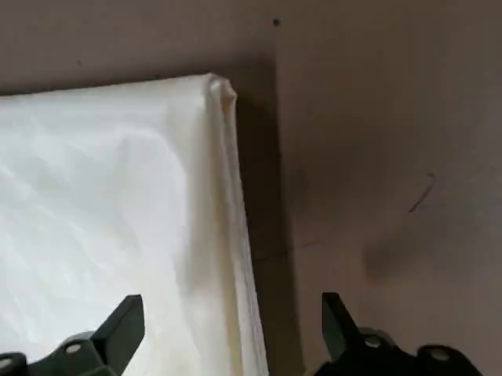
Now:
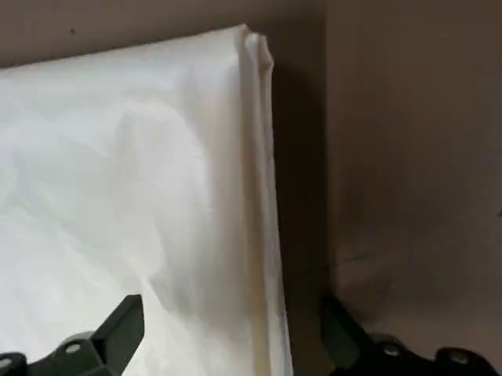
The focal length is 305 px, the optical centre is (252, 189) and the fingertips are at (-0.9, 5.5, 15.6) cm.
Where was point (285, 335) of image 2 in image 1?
[253, 305]
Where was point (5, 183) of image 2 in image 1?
[26, 185]
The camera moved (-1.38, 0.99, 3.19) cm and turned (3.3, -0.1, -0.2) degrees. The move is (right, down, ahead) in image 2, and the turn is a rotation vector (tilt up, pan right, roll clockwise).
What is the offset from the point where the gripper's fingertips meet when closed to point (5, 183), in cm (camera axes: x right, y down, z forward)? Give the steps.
Same point in image 1: (26, 185)
Lens distortion: small
With the camera's turn undone = (26, 185) rotated by (-3.3, 0.1, 0.2) degrees = (27, 202)
Disparity in x = 27 - 5 = 22 px
Pixels from centre = 27 - 252 = -225 px
Depth = (focal length × move right - pixels from centre × move ahead) / disparity = (305 × (-1.38) - (-225) × 3.19) / 22 = (-420.9 - (-717.75)) / 22 = 296.85 / 22 = 13.5 cm
Right of the camera ≈ -11.1 cm
Down from the camera ≈ -0.3 cm
From the fingertips = (right, down, depth) - fingertips = (-11.1, -0.3, 13.5) - (-0.9, 5.5, 15.6) = (-10.2, -5.8, -2.1) cm
Between the fingers? no
